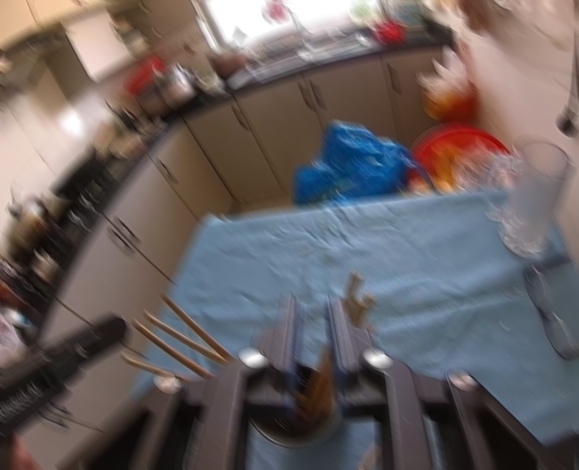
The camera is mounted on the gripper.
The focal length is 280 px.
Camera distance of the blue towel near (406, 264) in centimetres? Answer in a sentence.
The camera is separated from the blue towel near (406, 264) by 37.2 centimetres.

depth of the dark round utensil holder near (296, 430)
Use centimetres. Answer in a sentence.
In this image, the depth of the dark round utensil holder near (296, 430) is roughly 21.0 centimetres.

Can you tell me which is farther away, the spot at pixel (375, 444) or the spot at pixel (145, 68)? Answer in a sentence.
Of the spot at pixel (375, 444) and the spot at pixel (145, 68), the camera is farther from the spot at pixel (145, 68).

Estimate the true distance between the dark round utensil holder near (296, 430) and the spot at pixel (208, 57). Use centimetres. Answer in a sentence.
The distance from the dark round utensil holder near (296, 430) to the spot at pixel (208, 57) is 183.0 centimetres.

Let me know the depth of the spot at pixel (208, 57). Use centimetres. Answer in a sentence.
The depth at the spot at pixel (208, 57) is 141.7 centimetres.

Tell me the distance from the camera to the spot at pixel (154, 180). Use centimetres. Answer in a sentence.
The picture puts the spot at pixel (154, 180) at a depth of 120.4 centimetres.

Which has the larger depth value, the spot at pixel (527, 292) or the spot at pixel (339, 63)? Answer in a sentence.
Of the spot at pixel (527, 292) and the spot at pixel (339, 63), the one with the larger depth is the spot at pixel (339, 63).

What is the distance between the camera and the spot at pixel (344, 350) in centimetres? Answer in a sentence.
From the lens, the spot at pixel (344, 350) is about 8.1 centimetres away.

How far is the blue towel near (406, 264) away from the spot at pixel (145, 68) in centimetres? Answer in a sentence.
Going straight from the blue towel near (406, 264) to the spot at pixel (145, 68) covers 186.1 centimetres.

